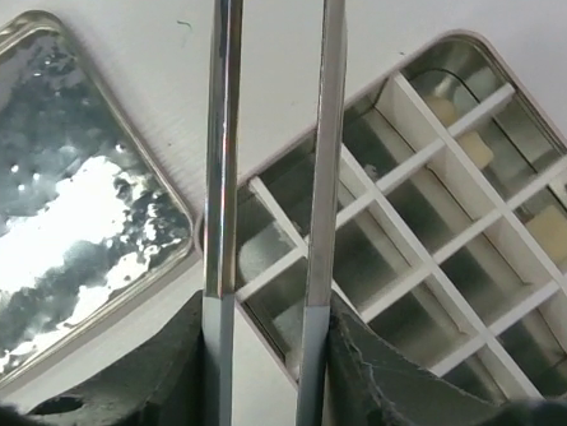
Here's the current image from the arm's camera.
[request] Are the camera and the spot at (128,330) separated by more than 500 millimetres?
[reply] No
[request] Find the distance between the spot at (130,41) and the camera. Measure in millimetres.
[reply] Looks like 349 millimetres.
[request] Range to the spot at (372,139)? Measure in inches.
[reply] 13.1 inches from the camera.
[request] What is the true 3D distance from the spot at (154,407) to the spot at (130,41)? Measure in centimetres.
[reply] About 31.9 centimetres, straight-line.
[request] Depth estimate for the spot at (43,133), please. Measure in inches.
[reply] About 13.4 inches from the camera.
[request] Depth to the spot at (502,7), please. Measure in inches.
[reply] 13.5 inches.
